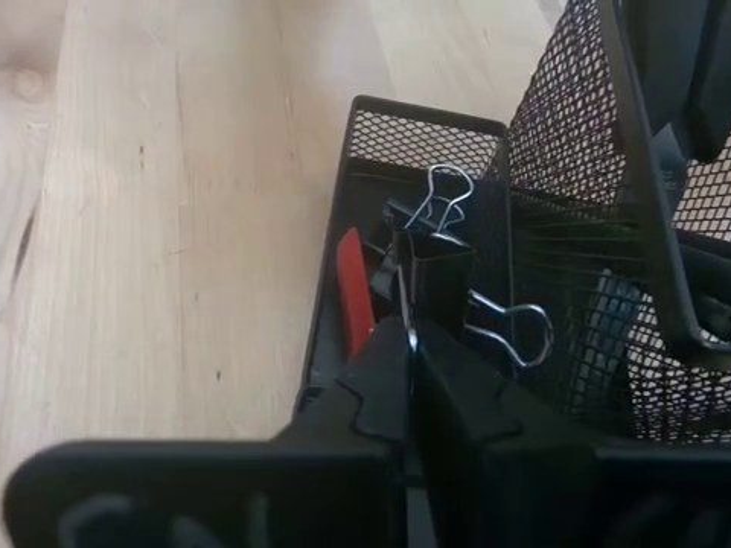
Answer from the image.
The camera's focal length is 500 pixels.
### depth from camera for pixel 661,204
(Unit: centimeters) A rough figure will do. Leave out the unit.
8

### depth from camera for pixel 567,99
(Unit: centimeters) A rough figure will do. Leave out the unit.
13

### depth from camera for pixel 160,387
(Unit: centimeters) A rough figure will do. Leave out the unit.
15

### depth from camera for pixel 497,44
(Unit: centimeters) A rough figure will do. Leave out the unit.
25

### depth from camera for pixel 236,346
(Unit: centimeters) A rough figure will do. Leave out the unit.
16

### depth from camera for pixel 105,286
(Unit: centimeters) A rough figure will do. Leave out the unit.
16

